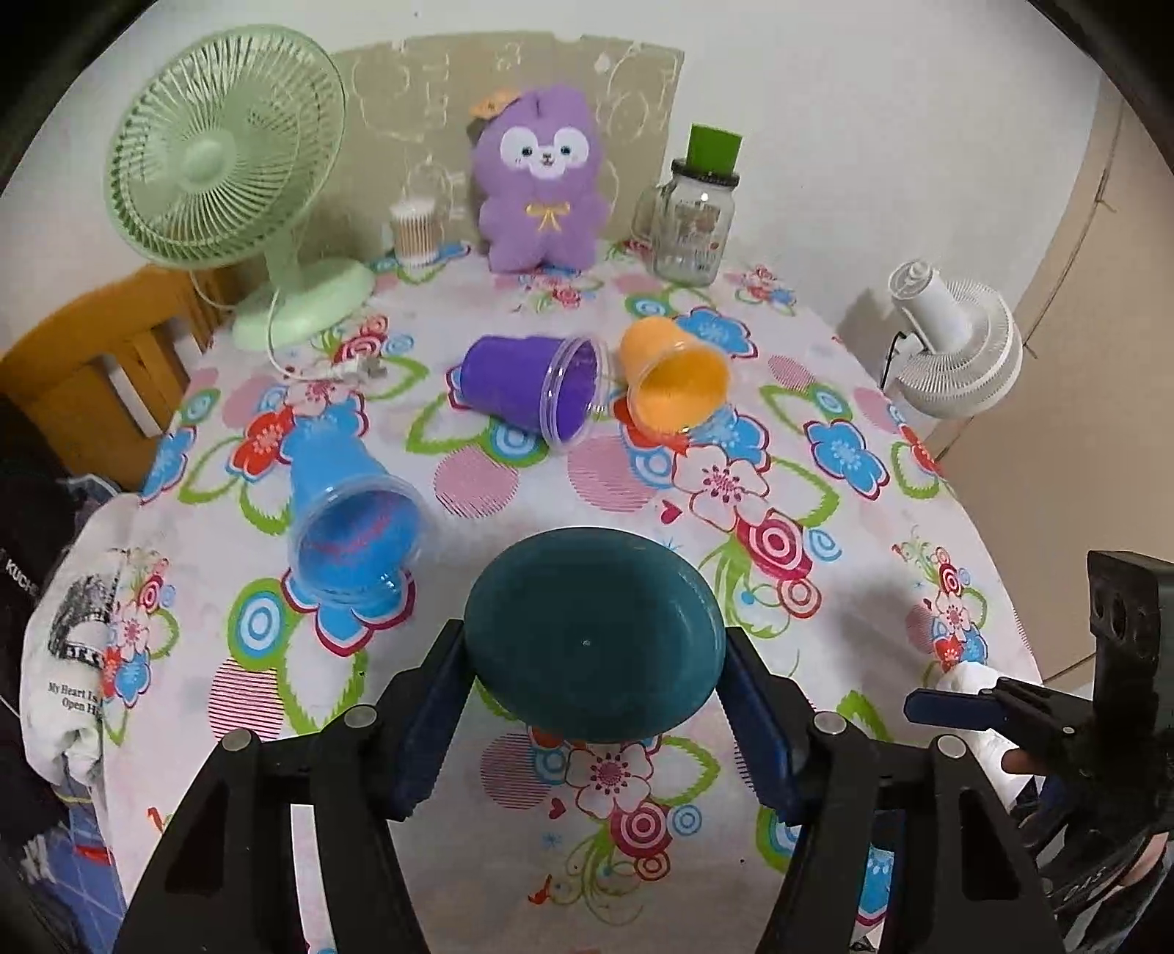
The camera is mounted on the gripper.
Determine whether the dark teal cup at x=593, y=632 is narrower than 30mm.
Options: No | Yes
No

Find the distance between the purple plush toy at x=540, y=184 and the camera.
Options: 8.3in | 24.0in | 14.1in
14.1in

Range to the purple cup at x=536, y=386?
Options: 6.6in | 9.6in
9.6in

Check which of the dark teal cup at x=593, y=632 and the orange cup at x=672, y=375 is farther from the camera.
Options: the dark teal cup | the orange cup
the orange cup

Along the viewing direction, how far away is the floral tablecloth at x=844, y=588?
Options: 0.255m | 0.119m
0.255m

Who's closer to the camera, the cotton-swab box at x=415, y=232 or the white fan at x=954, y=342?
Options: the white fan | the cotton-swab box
the cotton-swab box

